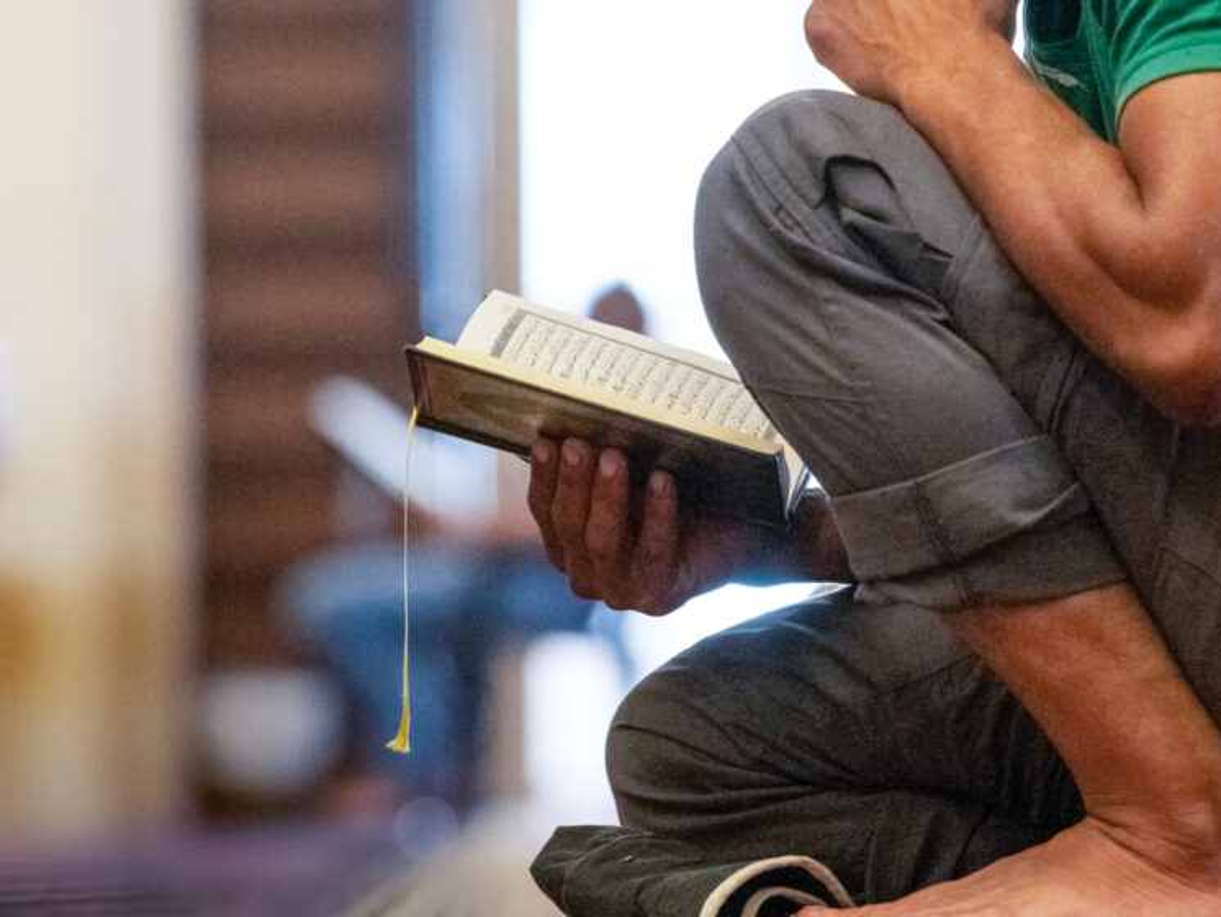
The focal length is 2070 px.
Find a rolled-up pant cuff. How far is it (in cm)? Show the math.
Location: (979, 534)
Edge pixels: (845, 541), (1100, 528)
Size in pixels = √((1100 − 845)² + (541 − 528)²) = 255 px
True size ≈ 11.3 cm
Distance from the camera = focal length × true size / size in pixels = 2070 × 11.3 / 255 = 91.7 cm
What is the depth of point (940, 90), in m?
0.932
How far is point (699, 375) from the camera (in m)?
1.077
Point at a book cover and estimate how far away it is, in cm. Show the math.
Location: (606, 403)
Edge pixels: (410, 347), (802, 465)
Size in pixels = √((802 − 410)² + (465 − 347)²) = 409 px
True size ≈ 20.8 cm
Distance from the camera = focal length × true size / size in pixels = 2070 × 20.8 / 409 = 105.3 cm
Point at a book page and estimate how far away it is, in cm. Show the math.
Location: (622, 369)
Edge pixels: (475, 316), (770, 421)
Size in pixels = √((770 − 475)² + (421 − 316)²) = 313 px
True size ≈ 16.1 cm
Distance from the camera = focal length × true size / size in pixels = 2070 × 16.1 / 313 = 106.5 cm
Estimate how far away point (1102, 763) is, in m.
0.925
